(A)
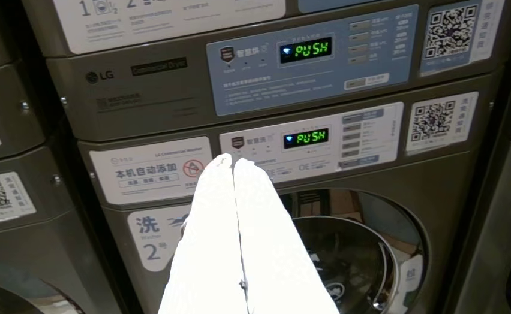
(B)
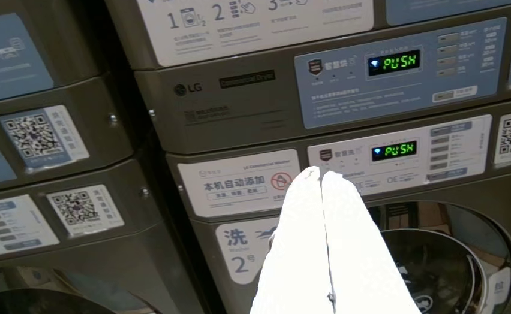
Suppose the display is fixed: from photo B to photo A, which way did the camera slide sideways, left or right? right
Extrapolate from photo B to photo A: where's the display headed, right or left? left
